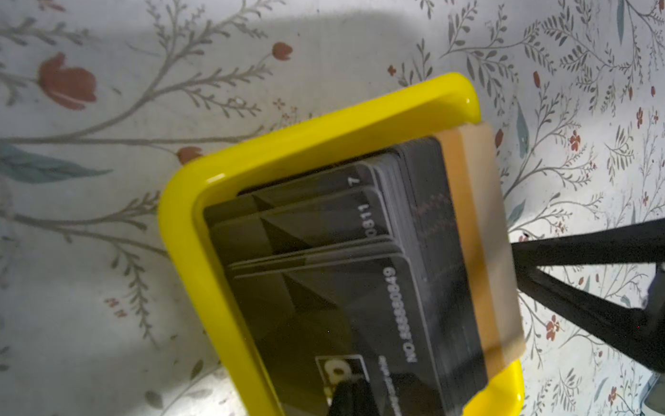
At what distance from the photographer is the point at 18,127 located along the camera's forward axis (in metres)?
0.080

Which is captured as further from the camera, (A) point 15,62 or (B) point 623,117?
(B) point 623,117

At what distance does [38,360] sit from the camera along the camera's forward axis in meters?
0.084

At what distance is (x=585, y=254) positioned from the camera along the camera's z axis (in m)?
0.123

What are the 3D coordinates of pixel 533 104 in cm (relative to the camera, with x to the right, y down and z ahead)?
(12.2, -5.9, 18.9)

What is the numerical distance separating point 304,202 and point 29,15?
2.95 inches

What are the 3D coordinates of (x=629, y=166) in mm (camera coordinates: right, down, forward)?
(269, -35, 274)

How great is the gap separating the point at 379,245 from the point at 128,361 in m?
0.078

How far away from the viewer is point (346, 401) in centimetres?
8.2

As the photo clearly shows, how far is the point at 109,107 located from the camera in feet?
0.289

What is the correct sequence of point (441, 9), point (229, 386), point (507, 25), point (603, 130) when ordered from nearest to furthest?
point (229, 386)
point (441, 9)
point (507, 25)
point (603, 130)

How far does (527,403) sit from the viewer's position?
0.210 m

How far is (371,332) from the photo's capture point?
8.6 cm

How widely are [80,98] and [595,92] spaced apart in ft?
0.991

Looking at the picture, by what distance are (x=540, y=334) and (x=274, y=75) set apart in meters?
0.229

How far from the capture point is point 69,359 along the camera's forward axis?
87 mm

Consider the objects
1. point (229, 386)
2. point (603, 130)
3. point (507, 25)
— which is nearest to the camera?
point (229, 386)

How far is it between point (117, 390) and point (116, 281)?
0.029 m

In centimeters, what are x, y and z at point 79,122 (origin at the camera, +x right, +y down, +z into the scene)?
(-6.3, -2.0, 8.6)

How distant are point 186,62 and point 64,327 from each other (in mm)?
74

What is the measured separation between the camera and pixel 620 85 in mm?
253

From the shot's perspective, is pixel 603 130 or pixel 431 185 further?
pixel 603 130

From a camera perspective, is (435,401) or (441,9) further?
(441,9)
